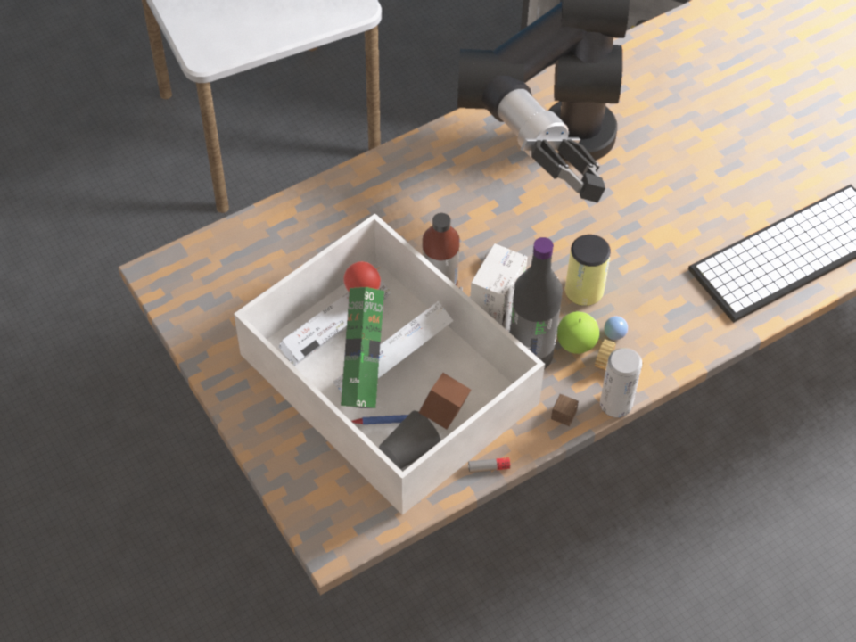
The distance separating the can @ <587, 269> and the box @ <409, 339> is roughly 0.3 metres.
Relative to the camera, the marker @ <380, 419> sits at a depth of 2.5 metres.
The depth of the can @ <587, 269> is 2.6 metres.
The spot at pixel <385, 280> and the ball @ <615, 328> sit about 0.4 metres from each other.
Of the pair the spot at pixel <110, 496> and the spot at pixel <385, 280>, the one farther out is the spot at pixel <110, 496>.
